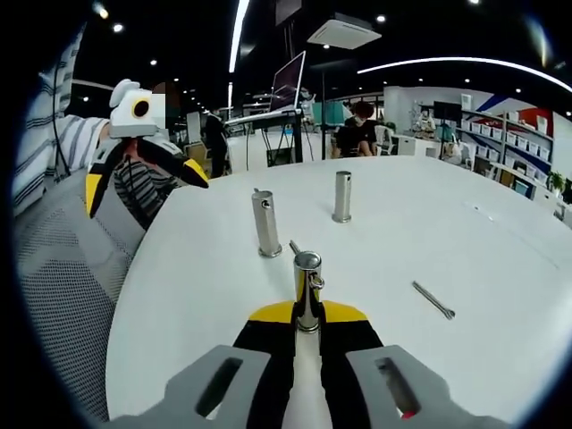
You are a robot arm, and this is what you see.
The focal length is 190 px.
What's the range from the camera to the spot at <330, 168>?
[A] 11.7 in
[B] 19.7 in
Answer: [B]
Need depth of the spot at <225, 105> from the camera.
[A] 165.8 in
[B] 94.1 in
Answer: [A]
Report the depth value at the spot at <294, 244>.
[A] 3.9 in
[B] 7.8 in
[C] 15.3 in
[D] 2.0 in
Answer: [B]
